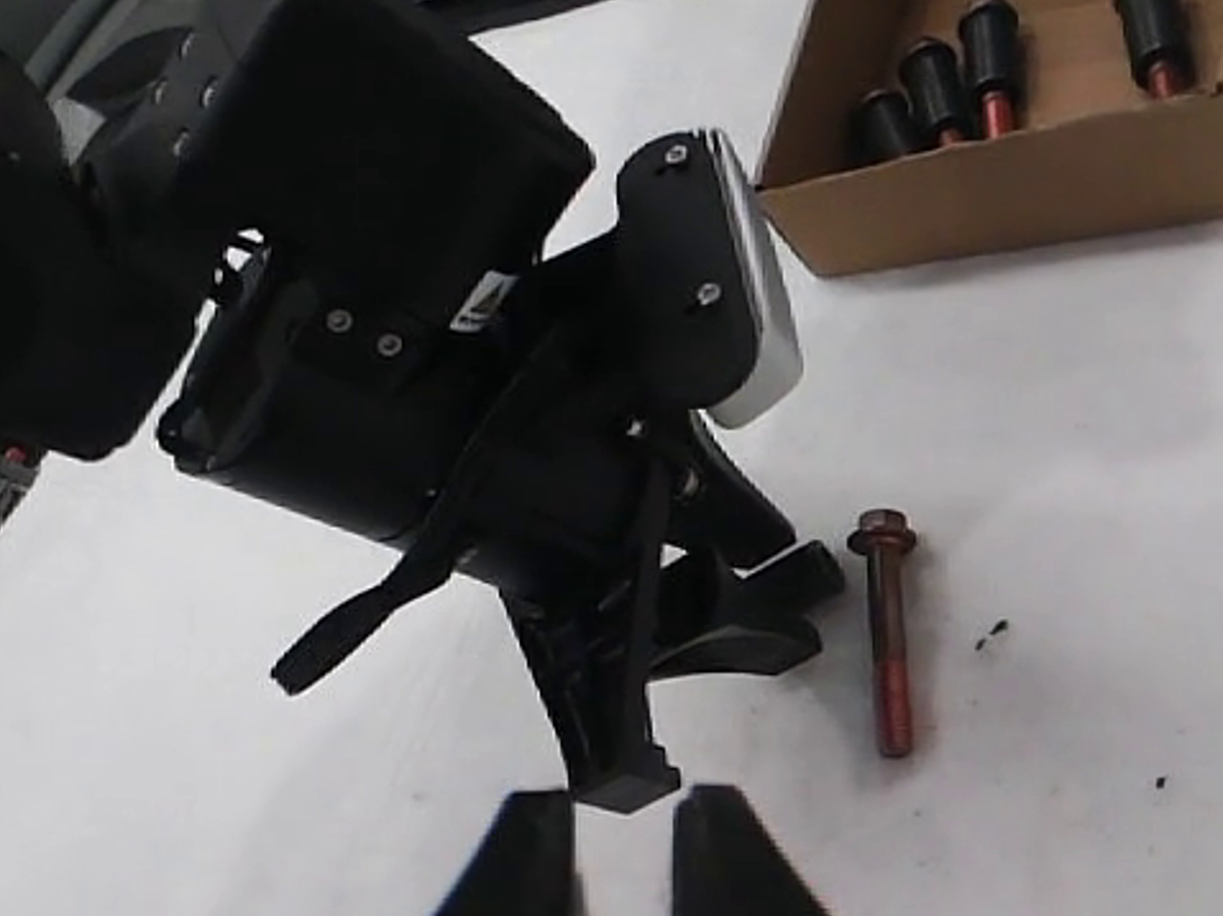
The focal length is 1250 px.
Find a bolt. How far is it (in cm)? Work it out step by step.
Pixel: (886, 541)
Endpoints: (883, 510), (883, 756)
Span in the image = 756 - 510 = 246 px
Real span ~ 7.3 cm
Distance from the camera = focal length * real span / span in the image = 1250 * 7.3 / 246 = 37.1 cm
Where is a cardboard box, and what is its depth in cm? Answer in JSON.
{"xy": [1106, 159], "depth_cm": 36.4}
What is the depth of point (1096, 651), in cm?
33.4
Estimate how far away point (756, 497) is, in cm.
31.8
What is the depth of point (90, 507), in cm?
70.0
